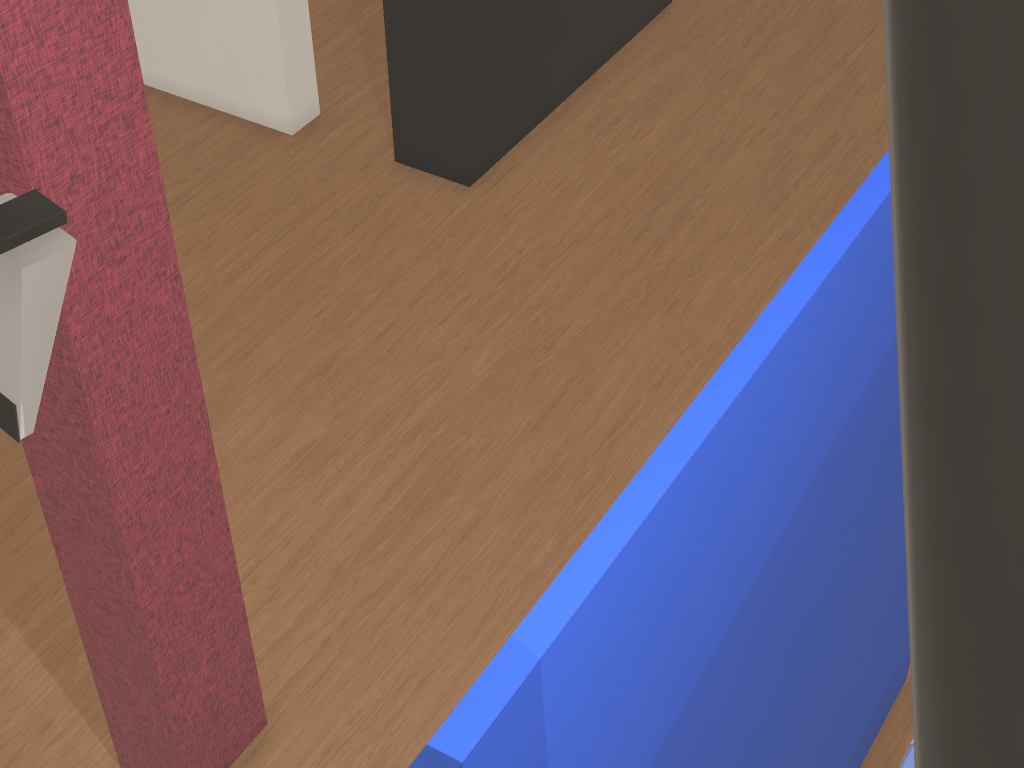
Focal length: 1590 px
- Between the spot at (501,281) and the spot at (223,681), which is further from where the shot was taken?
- The more distant is the spot at (501,281).
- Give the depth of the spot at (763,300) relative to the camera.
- About 2.65 m.
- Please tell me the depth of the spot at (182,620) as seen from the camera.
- Maybe 1.76 m.
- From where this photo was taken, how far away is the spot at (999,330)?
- The camera is 0.32 m from the spot at (999,330).
